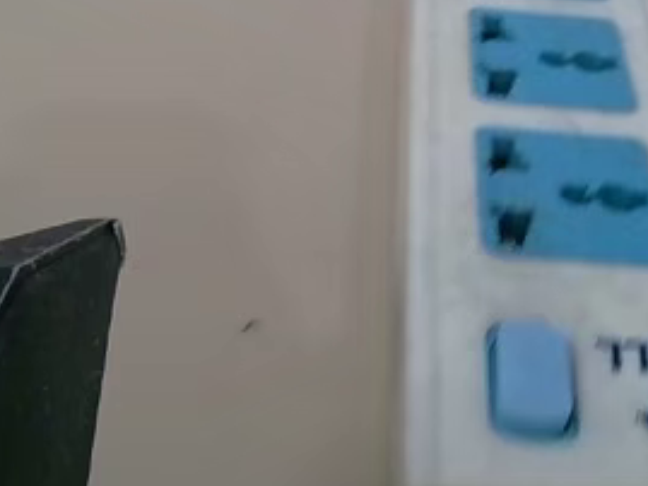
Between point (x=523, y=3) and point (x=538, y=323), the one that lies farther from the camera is point (x=523, y=3).
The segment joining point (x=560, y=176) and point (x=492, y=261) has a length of 1.1 inches.
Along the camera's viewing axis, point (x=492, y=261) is 6.4 inches out.
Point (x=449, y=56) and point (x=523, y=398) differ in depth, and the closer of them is point (x=523, y=398).
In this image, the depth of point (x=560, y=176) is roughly 7.0 inches.
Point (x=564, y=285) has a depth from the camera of 6.3 inches.
